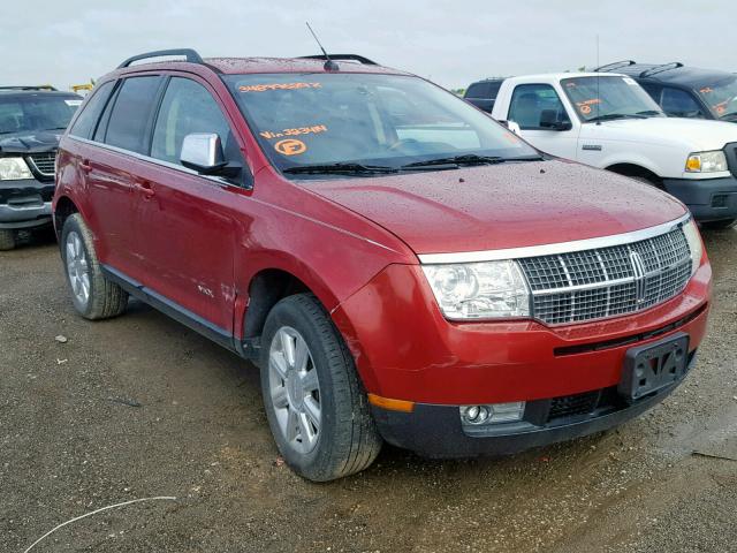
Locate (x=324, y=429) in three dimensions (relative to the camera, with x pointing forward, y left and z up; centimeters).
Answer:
(294, 17, -60)

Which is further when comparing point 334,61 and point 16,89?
point 16,89

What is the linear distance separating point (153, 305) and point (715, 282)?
170 inches

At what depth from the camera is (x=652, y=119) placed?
7605mm

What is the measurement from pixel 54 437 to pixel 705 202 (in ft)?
18.1

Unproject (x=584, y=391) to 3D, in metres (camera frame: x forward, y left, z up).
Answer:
(2.70, -0.78, -0.41)

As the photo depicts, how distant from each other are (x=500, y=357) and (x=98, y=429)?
2.25 metres

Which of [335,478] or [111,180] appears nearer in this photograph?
[335,478]

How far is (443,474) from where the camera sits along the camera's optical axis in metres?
3.25

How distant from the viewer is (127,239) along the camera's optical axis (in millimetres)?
4570

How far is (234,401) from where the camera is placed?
4.07m

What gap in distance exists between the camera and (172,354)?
486cm

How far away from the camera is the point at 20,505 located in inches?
122

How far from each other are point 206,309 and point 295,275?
37.5 inches

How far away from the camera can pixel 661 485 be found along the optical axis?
10.0 feet

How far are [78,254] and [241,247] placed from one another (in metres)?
2.64

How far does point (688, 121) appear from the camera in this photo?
759cm

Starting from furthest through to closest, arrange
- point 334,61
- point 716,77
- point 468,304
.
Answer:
point 716,77 → point 334,61 → point 468,304

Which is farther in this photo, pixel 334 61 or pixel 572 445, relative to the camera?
pixel 334 61

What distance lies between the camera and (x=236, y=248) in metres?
3.39

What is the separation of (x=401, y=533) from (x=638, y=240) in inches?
56.0

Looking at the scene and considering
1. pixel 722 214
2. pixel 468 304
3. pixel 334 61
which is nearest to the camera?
pixel 468 304

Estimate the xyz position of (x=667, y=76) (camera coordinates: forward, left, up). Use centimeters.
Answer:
(941, -374, 250)
